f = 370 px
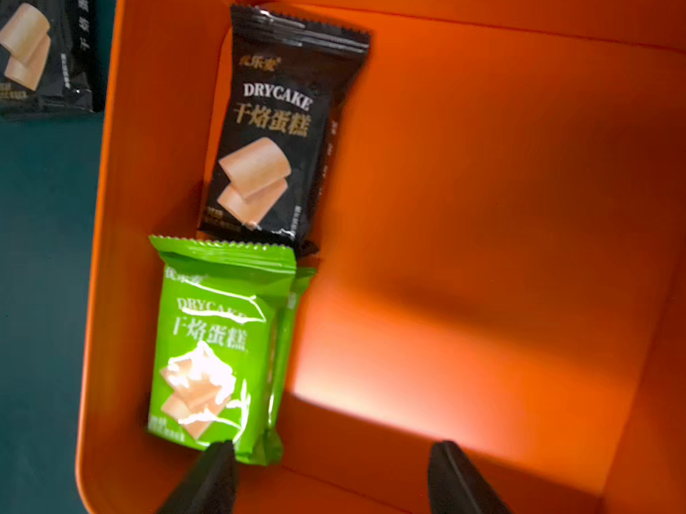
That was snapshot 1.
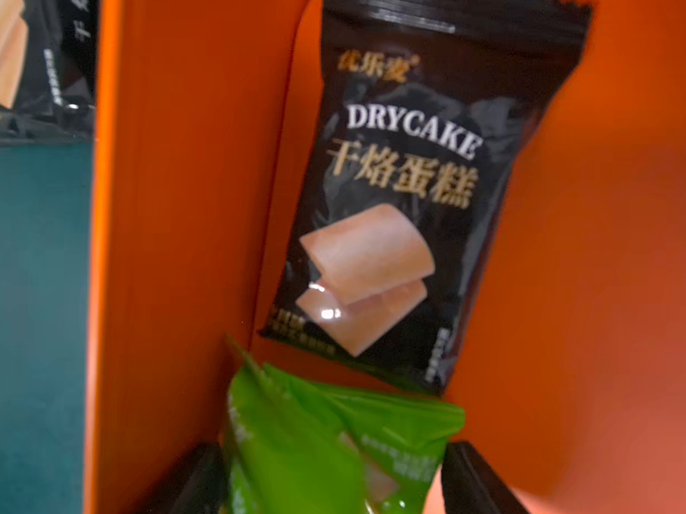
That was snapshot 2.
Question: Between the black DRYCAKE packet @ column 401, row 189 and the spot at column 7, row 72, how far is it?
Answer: approximately 11.9 centimeters

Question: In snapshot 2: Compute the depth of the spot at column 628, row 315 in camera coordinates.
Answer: approximately 9.1 centimeters

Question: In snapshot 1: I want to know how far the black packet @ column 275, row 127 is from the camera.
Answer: approximately 14.1 centimeters

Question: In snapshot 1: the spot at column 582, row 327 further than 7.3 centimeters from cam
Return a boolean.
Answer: true

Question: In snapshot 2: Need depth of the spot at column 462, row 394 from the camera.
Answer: approximately 10.1 centimeters

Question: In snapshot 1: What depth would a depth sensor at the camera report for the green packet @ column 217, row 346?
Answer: approximately 13.7 centimeters

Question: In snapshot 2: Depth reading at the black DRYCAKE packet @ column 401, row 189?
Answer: approximately 8.3 centimeters

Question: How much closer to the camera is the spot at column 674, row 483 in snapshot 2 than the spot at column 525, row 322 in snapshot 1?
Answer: 5.7 centimeters

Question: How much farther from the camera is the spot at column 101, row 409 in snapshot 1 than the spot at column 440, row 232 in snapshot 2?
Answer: 4.2 centimeters

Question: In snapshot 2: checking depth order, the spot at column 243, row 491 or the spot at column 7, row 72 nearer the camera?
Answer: the spot at column 243, row 491

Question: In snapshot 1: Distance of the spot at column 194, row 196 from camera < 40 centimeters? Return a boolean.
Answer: true

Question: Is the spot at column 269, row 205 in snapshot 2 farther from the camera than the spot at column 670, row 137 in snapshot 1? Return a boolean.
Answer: false

